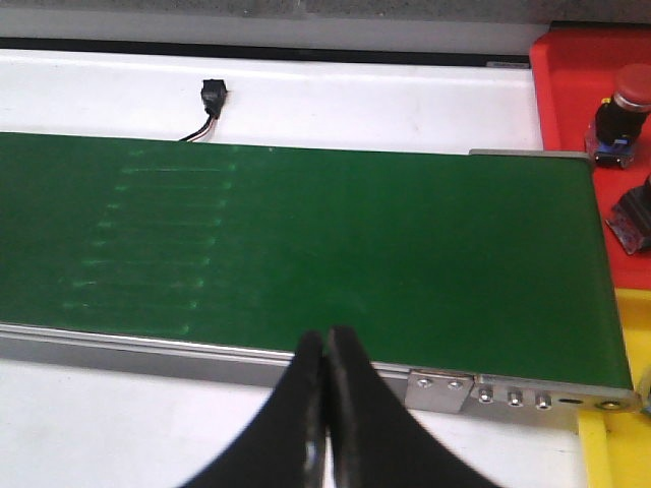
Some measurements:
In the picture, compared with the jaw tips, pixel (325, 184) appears higher.
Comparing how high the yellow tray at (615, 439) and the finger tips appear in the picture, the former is lower.
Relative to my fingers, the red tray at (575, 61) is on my right.
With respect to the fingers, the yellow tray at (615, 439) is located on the right.
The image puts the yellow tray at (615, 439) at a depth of 30 cm.
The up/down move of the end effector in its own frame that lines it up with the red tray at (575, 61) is 6 cm up.
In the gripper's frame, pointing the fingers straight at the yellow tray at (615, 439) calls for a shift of 17 cm right and 15 cm down.
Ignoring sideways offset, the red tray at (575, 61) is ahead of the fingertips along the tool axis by 39 cm.
